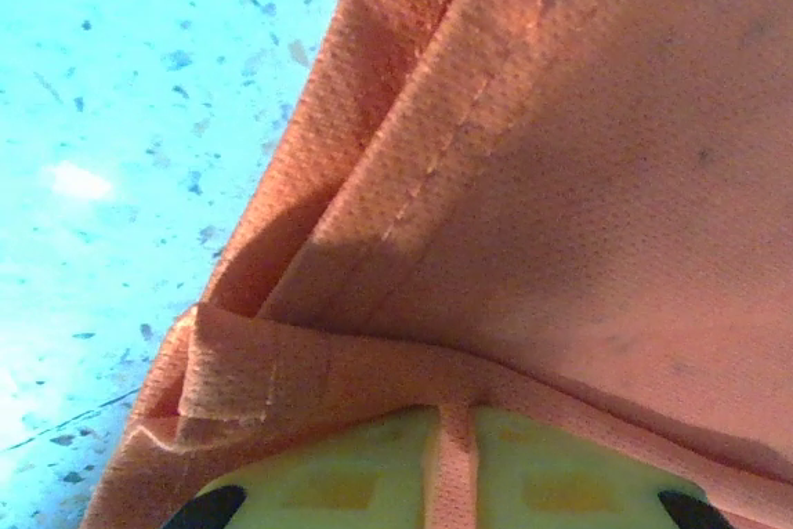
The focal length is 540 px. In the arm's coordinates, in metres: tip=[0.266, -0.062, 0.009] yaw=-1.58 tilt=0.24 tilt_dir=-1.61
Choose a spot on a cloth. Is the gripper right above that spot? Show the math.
Cloth: at (569, 192)
Where the gripper would land: (449, 434)
Offset right in the picture ≈ 0.018 m
Offset up in the picture ≈ 0.044 m
Picture right, in the arm's axes = (cos(yaw), sin(yaw)) = (cos(-1.58), sin(-1.58)) = (-0.009, -1.000)
Picture up, in the arm's axes = (-sin(yaw), cos(yaw)) = (1.000, -0.009)
Move = offset right × picture right + offset up × picture up = 0.018 × (-0.009, -1.000) + 0.044 × (1.000, -0.009) = (0.044, -0.018) m
Target = tip + move = (0.266, -0.062) + (0.044, -0.018) = (0.310, -0.080) m
Distance to move = √(0.044² + (-0.018)²) = 0.048 m
Lined up (within 0.02 m)? 0.048 ≥ 0.02, so no
